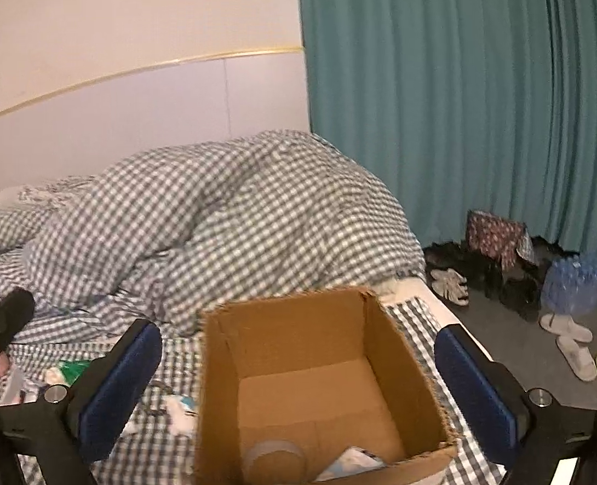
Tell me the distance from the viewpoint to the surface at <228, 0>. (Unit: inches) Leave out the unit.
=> 42.7
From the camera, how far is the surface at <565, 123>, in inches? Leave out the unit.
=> 58.2
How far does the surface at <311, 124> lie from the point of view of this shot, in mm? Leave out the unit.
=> 1403
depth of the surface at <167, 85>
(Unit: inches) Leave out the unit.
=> 46.9
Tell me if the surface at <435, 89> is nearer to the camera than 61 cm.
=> No
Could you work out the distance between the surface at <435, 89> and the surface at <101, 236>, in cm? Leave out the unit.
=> 155.4
